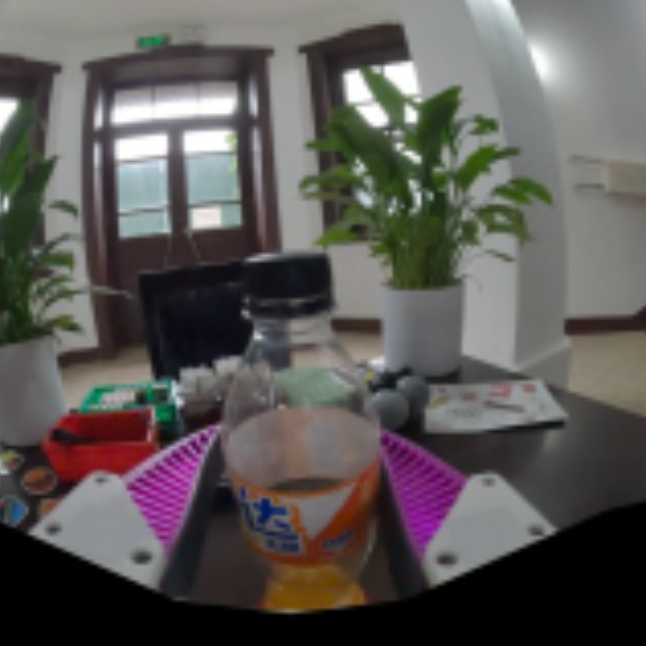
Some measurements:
Which of the point at column 202, row 18 or the point at column 549, row 455 is the shorter distance from the camera? Answer in JSON.

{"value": "point at column 549, row 455"}

What's the depth to the point at column 194, row 30? (Unit: m) Answer in JSON.

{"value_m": 2.51}

How far is the point at column 91, row 124 to the point at column 38, row 75? (Unit: m) Answer in JSON.

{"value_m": 0.97}

How far off is the point at column 194, row 30 from the point at column 177, row 132? (Unit: m) Answer in JSON.

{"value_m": 1.17}

